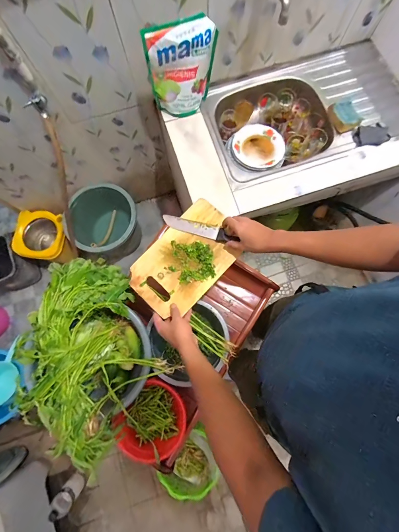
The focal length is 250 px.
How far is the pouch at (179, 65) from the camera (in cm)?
73.6
